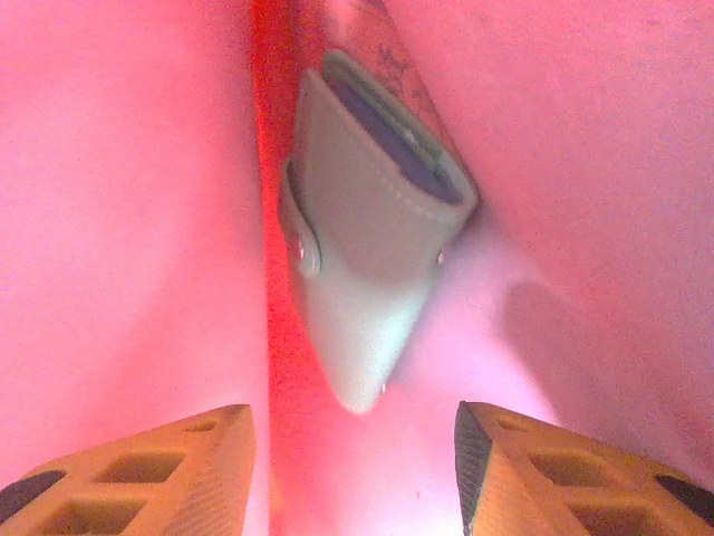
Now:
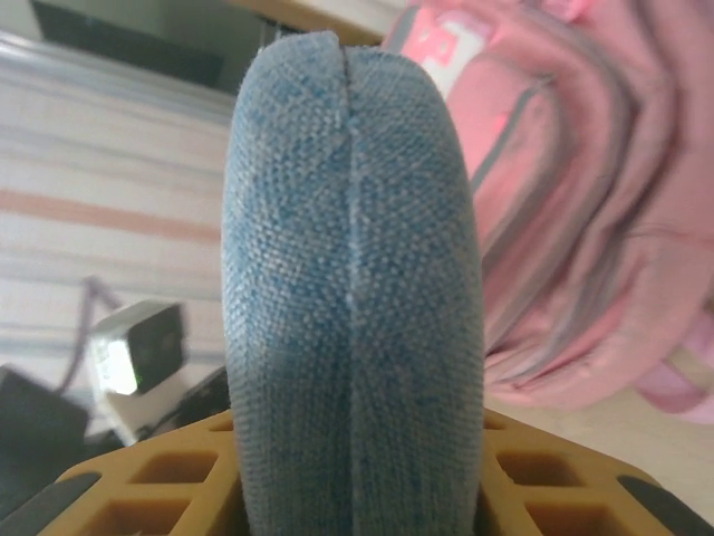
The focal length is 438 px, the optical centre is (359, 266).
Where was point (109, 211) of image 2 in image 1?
out of view
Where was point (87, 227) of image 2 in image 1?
out of view
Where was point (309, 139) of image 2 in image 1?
moved
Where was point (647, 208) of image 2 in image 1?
out of view
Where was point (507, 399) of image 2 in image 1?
out of view
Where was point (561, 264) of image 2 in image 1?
out of view
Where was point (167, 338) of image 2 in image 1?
moved
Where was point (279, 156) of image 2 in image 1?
moved
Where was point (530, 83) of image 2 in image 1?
out of view
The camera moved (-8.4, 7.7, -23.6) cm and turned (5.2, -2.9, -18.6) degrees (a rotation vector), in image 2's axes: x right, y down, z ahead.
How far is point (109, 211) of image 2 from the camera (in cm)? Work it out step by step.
Same point in image 1: out of view, so can't triangulate
Depth ≈ 71.3 cm
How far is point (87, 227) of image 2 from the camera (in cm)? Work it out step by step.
Same point in image 1: out of view, so can't triangulate
Depth ≈ 69.7 cm
